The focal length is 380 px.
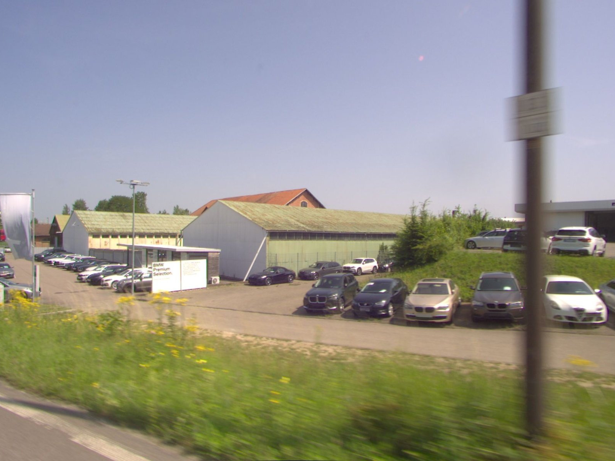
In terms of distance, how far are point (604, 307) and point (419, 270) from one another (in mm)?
10294

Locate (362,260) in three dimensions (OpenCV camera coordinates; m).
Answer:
(5.44, 2.89, 37.77)

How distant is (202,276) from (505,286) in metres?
19.9

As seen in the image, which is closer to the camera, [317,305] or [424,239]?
[317,305]

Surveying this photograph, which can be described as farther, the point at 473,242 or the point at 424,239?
the point at 473,242

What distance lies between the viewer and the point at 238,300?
21.9m

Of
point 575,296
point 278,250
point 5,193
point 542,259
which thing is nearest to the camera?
point 542,259

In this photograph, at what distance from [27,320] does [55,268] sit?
46295 mm

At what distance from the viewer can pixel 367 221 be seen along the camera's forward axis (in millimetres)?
48791

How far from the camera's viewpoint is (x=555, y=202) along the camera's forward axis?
2200mm

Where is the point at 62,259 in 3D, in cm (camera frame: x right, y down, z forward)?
(-3352, 383, 5024)

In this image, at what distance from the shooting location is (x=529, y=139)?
2.20 meters

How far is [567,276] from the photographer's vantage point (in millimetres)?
15670

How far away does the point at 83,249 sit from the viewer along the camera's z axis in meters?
60.0

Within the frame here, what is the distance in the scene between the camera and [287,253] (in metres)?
35.4

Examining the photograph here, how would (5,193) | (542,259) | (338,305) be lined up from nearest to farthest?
(542,259) < (338,305) < (5,193)

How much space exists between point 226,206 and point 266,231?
288 inches

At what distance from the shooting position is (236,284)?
29202 millimetres

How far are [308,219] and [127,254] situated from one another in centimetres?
2802

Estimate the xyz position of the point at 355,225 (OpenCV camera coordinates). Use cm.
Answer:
(563, -56, 4478)

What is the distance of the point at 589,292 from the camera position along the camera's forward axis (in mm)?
14432

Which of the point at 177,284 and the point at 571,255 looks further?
the point at 177,284

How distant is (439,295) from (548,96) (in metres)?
14.7
